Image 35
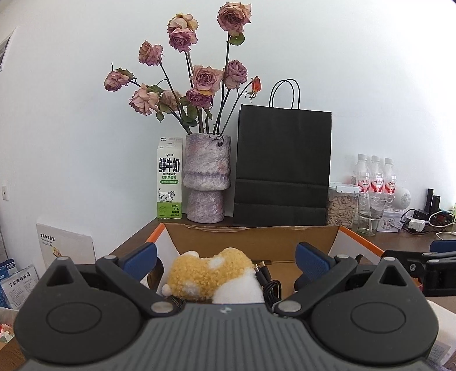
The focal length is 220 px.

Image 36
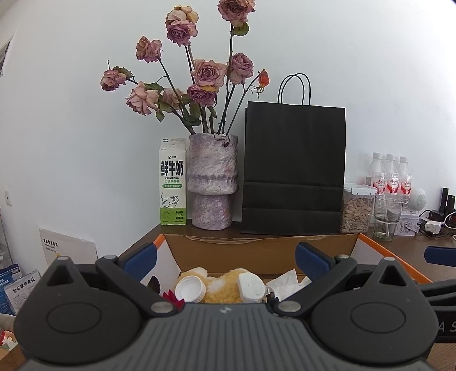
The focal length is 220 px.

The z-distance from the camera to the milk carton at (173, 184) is 55.9 cm.
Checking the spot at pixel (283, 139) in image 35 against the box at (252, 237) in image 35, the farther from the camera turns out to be the spot at pixel (283, 139) in image 35.
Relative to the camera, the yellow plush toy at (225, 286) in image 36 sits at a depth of 18.4 cm.
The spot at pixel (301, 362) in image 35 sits 3.6 cm from the camera.
